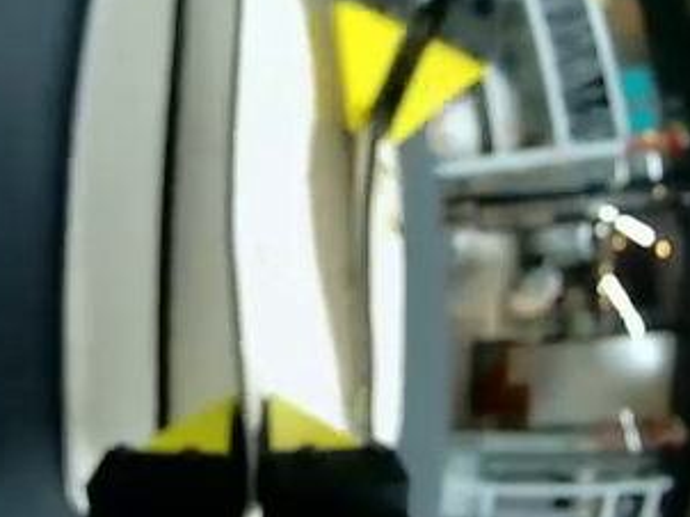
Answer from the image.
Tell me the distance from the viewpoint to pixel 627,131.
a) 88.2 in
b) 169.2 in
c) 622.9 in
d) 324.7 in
a) 88.2 in
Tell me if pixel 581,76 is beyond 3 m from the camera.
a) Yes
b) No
b) No
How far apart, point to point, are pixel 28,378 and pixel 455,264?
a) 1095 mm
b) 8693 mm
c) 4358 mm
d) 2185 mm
c) 4358 mm
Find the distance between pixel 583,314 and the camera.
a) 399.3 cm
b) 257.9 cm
a) 399.3 cm
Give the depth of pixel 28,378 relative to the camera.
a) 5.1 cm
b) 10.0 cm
b) 10.0 cm
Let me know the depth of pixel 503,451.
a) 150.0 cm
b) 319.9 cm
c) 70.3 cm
b) 319.9 cm
